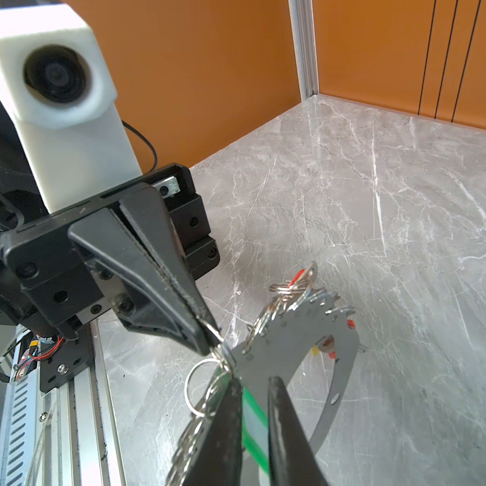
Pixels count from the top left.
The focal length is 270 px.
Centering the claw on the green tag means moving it 0.001 m to the right and 0.005 m down.
